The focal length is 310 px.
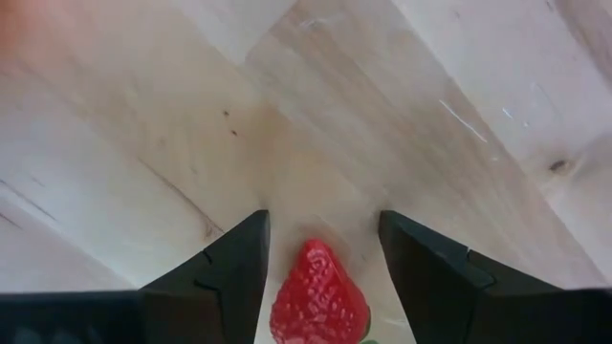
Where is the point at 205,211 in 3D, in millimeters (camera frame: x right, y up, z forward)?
(-33, -14, 105)

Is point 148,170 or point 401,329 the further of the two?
point 401,329

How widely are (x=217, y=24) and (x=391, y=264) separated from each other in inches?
3.42

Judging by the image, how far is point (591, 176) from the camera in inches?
3.95

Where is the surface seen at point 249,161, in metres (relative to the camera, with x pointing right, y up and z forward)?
(-0.017, 0.003, 0.098)

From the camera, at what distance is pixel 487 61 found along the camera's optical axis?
87mm

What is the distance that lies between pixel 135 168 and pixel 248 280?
54 mm

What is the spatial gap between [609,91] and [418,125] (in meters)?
0.06

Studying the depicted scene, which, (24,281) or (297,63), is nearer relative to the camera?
(297,63)

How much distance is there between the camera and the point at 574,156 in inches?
3.84

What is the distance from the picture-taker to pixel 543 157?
0.320 ft

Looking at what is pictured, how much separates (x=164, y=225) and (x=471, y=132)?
10.4 centimetres

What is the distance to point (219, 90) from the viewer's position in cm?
9.0

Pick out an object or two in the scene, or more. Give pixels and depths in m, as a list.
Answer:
- strawberry (318, 304): 0.095 m

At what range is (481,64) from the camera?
0.286 feet

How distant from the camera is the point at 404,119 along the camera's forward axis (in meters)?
0.09

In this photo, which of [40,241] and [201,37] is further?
[40,241]

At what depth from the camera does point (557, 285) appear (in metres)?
0.12
